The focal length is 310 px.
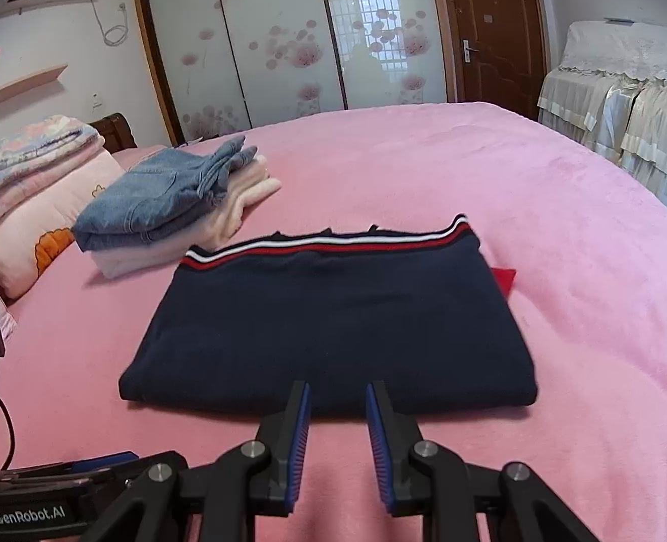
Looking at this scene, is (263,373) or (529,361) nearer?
(529,361)

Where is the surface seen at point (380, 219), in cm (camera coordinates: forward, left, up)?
(37.5, -5.8, 6.5)

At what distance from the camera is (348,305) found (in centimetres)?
23.5

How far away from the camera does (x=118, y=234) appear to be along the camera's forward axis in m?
0.383

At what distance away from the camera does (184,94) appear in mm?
1970

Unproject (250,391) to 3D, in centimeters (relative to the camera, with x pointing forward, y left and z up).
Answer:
(19.3, 5.7, -8.1)

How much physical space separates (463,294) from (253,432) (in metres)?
0.175

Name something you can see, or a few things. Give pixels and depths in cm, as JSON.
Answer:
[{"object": "pink bedspread", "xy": [563, 245], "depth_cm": 27.4}, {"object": "frosted wardrobe doors", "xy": [285, 47], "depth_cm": 171.9}]

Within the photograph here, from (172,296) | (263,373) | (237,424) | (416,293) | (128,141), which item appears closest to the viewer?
(237,424)

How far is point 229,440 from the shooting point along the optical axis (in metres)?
0.169

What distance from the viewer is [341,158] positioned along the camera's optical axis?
0.641 m

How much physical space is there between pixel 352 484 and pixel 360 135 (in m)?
0.854

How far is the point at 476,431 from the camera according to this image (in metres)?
0.149

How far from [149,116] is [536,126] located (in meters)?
2.421

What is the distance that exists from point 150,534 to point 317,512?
0.390ft

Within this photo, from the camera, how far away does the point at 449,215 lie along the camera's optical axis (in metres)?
0.361

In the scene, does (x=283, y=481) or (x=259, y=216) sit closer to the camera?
(x=283, y=481)

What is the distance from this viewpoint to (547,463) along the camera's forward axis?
0.120 meters
